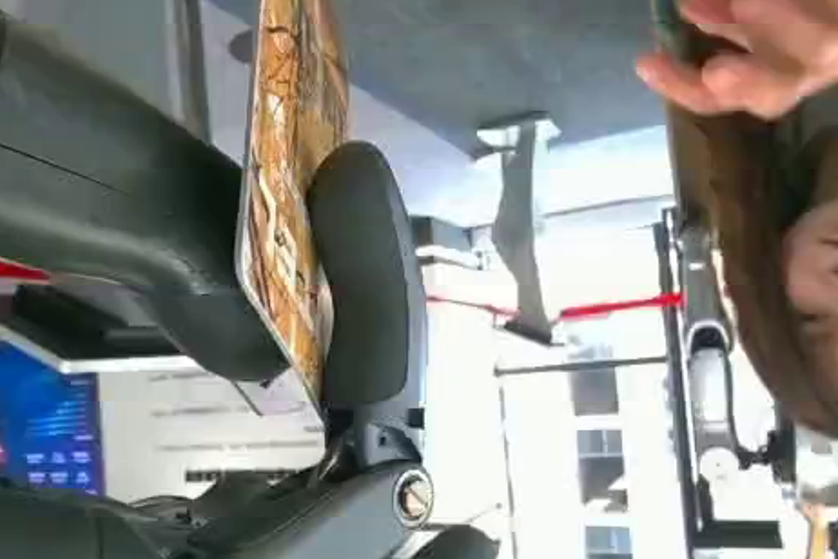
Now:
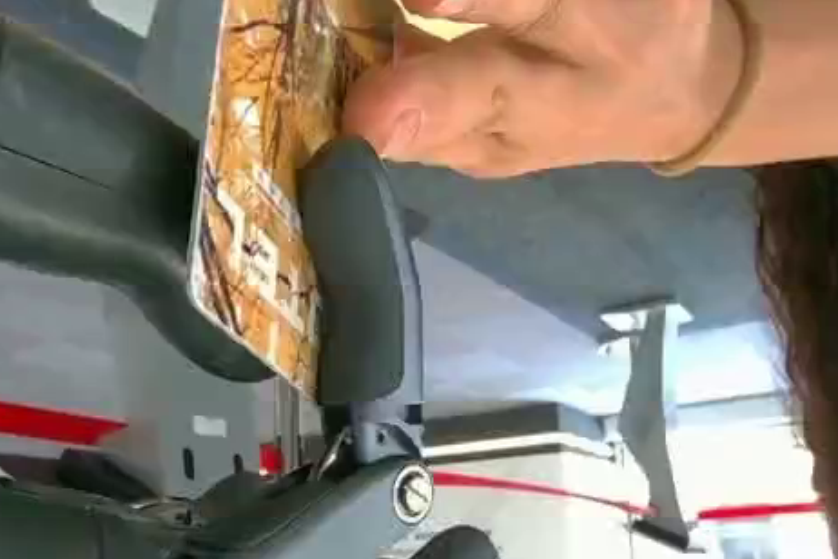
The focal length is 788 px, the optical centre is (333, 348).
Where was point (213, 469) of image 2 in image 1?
hidden
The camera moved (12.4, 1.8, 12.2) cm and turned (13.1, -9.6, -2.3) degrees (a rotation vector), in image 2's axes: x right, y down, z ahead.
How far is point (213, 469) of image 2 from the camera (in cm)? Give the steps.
Same point in image 1: hidden, so can't triangulate
Depth ≈ 122.7 cm
